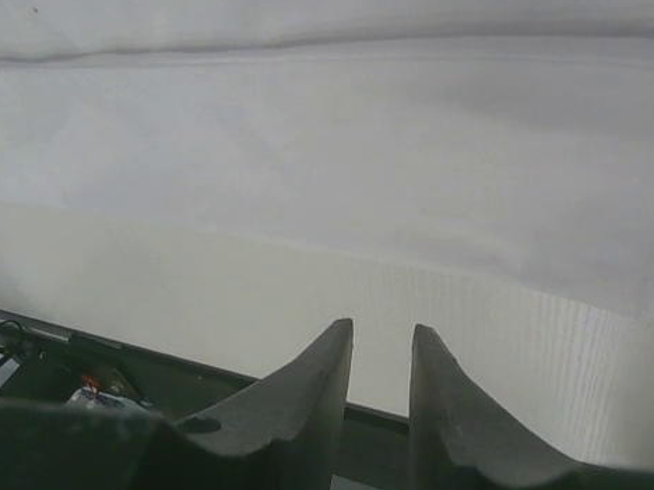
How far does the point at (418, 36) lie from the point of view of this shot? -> approximately 0.193m
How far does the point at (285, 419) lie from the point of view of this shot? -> approximately 0.083m
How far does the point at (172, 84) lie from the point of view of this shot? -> approximately 0.252m
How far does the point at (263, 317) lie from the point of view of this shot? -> approximately 0.384m
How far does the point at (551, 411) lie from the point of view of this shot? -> approximately 0.342m
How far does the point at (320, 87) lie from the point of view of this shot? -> approximately 0.224m
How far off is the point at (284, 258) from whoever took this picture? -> approximately 0.323m
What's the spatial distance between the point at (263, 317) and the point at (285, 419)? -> approximately 0.304m
